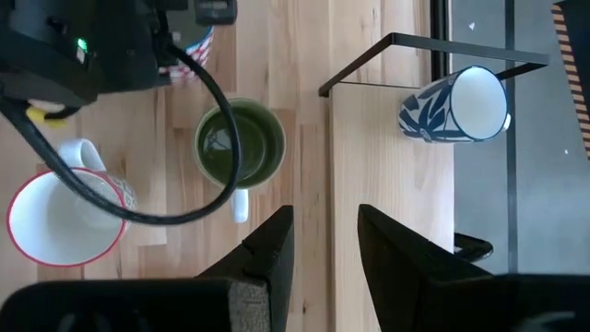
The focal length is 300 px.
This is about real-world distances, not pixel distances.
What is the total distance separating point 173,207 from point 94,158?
112 mm

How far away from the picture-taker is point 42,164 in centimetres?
32.8

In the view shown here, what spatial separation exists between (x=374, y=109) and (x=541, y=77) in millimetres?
2111

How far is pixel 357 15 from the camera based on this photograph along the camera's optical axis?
17.82 inches

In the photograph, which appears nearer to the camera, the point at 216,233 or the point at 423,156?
the point at 216,233

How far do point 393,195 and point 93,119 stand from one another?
39.0 cm

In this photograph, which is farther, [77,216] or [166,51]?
[77,216]

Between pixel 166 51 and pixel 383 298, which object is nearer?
pixel 383 298

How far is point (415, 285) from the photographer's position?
6.4 cm

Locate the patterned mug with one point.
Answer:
(196, 45)

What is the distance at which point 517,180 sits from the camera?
1802 mm

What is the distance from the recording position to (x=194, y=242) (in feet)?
1.238

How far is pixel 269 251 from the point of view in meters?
0.069

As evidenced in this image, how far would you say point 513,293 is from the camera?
0.039 metres

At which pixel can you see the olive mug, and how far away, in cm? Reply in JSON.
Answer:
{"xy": [257, 144], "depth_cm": 39.5}

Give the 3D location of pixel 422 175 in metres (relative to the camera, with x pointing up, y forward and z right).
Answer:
(-0.012, 0.435, 0.179)

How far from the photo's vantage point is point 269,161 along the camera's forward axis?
337 mm

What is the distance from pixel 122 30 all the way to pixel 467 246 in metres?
0.541

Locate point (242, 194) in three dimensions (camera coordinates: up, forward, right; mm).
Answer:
(-28, 316, -60)
